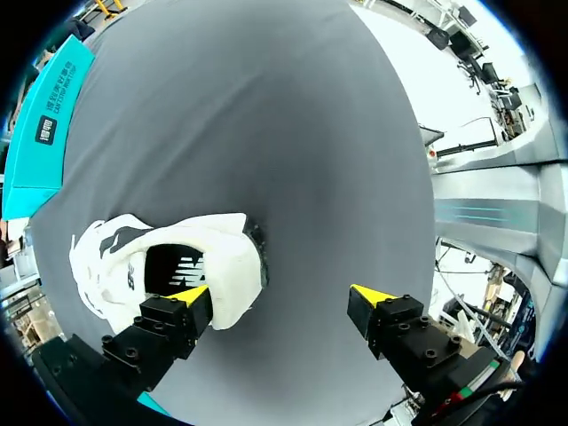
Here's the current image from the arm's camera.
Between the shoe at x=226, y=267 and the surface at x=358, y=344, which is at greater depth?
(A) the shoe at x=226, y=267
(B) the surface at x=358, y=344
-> B
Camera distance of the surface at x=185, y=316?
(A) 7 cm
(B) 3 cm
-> A
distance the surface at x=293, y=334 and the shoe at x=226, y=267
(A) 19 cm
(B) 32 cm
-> A
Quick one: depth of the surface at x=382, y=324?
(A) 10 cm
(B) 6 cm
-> B
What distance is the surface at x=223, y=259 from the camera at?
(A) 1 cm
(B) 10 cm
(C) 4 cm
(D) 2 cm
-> B
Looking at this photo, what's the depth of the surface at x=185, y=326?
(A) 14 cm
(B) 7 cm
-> B
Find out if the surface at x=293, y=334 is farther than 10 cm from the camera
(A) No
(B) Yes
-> B
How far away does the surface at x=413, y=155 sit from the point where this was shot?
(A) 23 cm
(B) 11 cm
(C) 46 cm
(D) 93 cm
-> A
